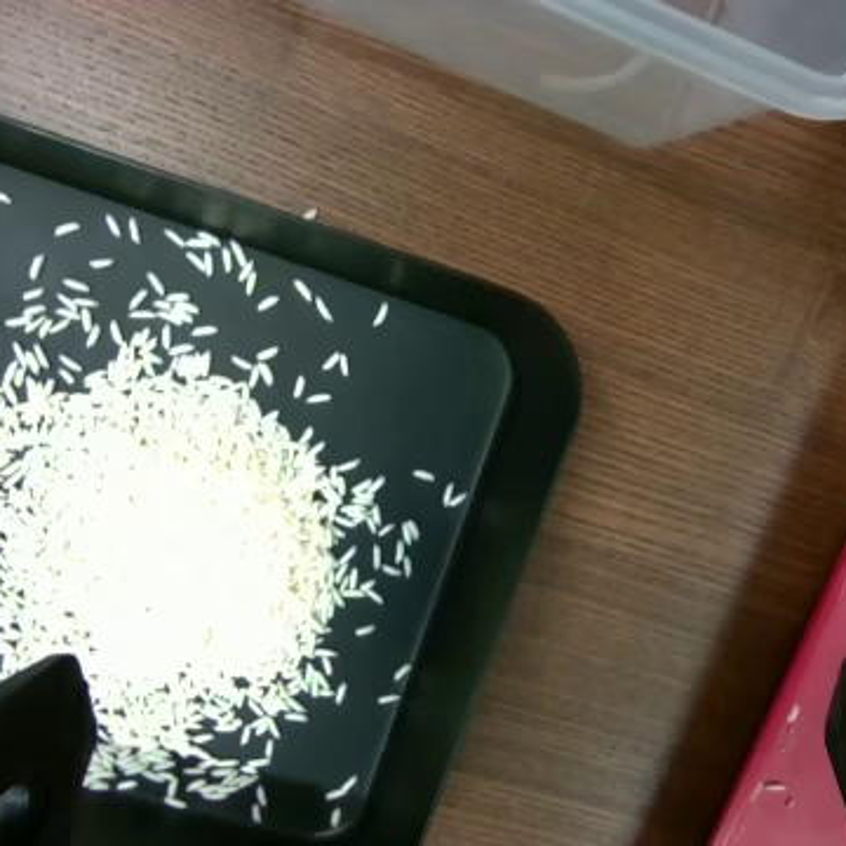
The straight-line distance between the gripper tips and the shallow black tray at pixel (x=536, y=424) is 5.0 inches.
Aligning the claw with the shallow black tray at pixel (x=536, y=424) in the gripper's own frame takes 0.8 inches to the right and 0.9 inches down.
